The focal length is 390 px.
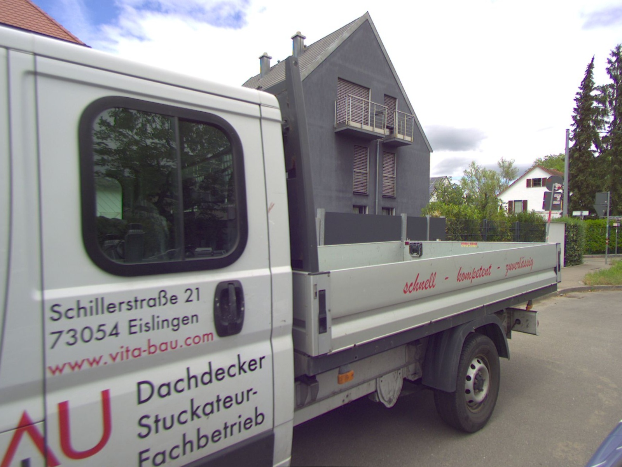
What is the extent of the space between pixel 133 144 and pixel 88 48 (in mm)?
363

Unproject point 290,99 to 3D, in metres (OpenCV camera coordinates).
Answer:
(-0.09, -0.58, 1.74)

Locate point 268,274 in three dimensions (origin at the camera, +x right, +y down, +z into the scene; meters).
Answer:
(-0.45, 0.42, 4.13)

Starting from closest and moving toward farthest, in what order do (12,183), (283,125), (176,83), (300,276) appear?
(12,183), (176,83), (283,125), (300,276)

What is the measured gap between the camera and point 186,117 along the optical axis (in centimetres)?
151

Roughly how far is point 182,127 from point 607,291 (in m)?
11.7

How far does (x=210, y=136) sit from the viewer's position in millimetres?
1605

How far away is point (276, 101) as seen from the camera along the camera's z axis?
1.74 meters

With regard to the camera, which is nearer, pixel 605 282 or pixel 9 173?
pixel 9 173

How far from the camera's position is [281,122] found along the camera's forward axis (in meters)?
1.89

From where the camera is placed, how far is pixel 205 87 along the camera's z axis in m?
1.65

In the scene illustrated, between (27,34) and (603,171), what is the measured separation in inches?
1427

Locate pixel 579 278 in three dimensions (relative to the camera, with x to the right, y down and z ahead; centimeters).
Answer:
(797, 129, 1126)

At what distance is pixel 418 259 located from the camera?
5.43 m

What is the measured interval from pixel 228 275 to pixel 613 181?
111 feet

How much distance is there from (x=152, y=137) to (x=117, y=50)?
31 cm

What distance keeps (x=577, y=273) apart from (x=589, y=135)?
73.9 ft

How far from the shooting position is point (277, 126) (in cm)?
187

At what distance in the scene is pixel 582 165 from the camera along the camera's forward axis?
94.3ft

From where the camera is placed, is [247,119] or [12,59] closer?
[12,59]

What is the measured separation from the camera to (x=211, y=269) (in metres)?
3.58

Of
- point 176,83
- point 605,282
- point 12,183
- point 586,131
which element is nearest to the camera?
point 12,183

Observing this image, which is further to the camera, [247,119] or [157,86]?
[247,119]
